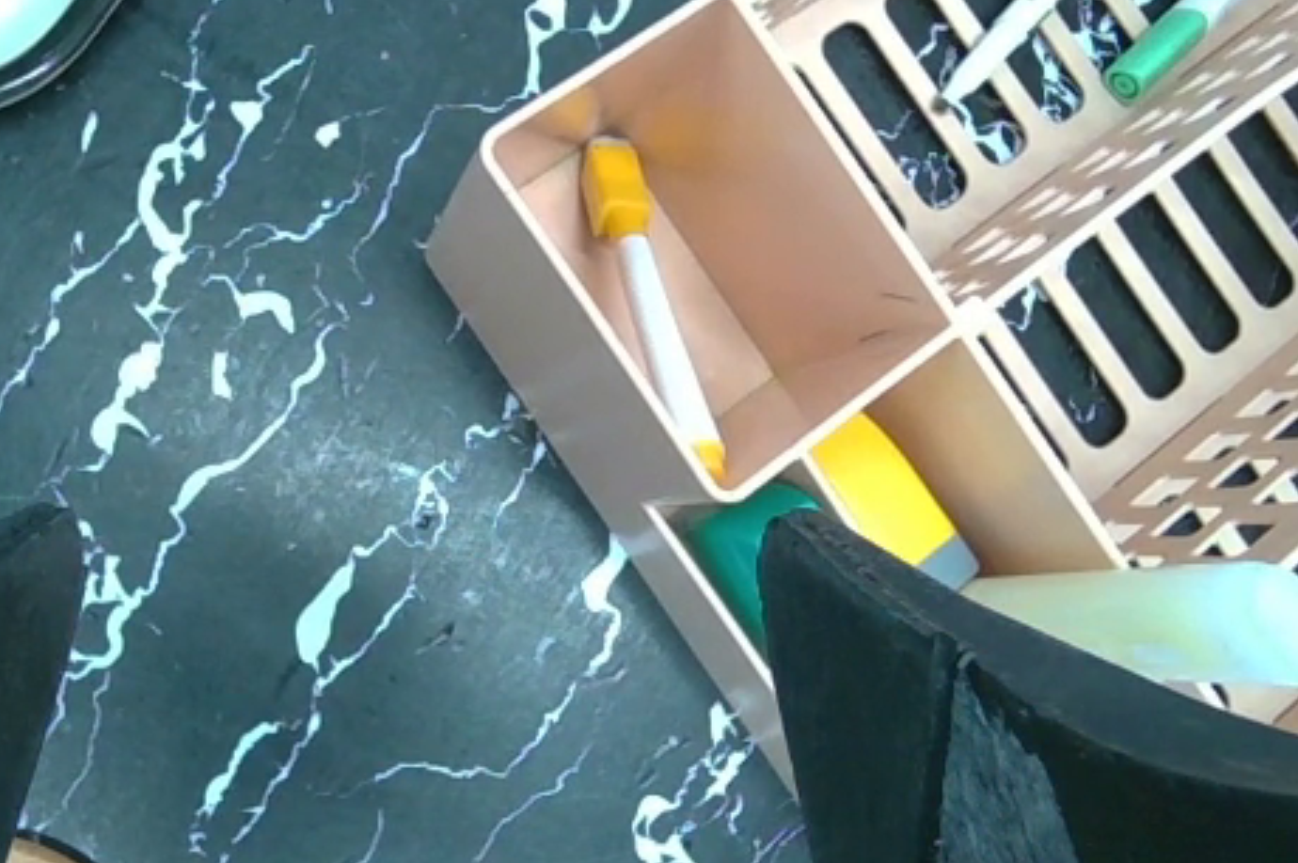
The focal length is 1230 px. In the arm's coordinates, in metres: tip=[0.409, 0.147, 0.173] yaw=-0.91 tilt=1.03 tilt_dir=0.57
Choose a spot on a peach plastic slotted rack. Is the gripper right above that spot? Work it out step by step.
Peach plastic slotted rack: pixel (1234, 320)
Where the gripper would land: (341, 559)
Error right in the picture ≈ 0.257 m
Error up in the picture ≈ 0.066 m
Picture right, in the arm's axes = (cos(yaw), sin(yaw)) = (cos(-0.91), sin(-0.91)) = (0.614, -0.790)
Picture up, in the arm's axes = (-sin(yaw), cos(yaw)) = (0.790, 0.614)
Move = error right × picture right + error up × picture up = 0.257 × (0.614, -0.790) + 0.066 × (0.790, 0.614) = (0.210, -0.163) m
Goal = tip + move = (0.409, 0.147) + (0.210, -0.163) = (0.619, -0.016) m
Distance to move = √(0.210² + (-0.163)²) = 0.266 m
Lined up (within 0.02 m)? 0.266 ≥ 0.02, so no
